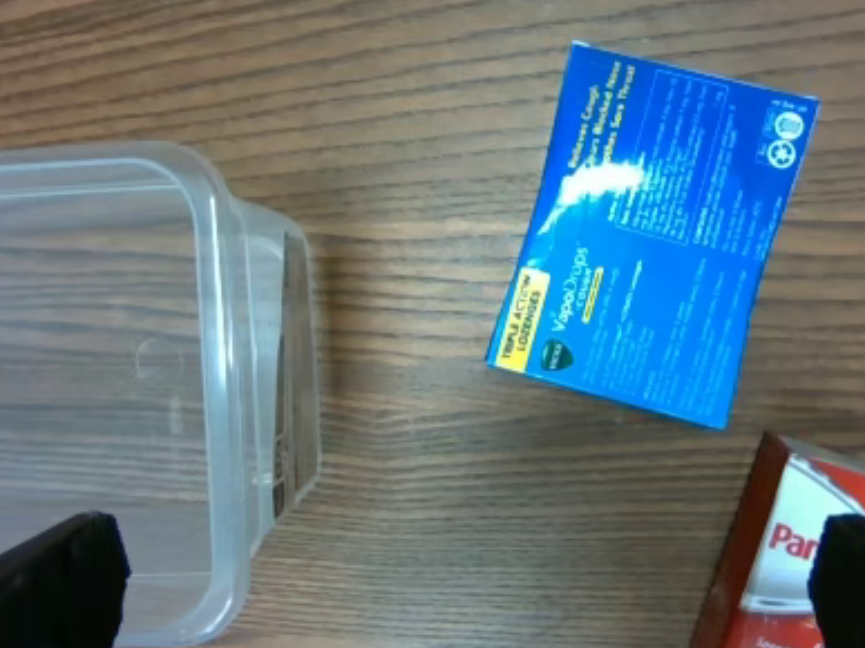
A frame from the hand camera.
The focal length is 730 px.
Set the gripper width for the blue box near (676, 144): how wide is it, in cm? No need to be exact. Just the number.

8

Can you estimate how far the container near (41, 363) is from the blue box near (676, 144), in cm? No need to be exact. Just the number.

27

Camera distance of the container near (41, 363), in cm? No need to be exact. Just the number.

30

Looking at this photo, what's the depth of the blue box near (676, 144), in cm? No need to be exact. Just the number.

24

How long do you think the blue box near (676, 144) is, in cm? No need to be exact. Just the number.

11

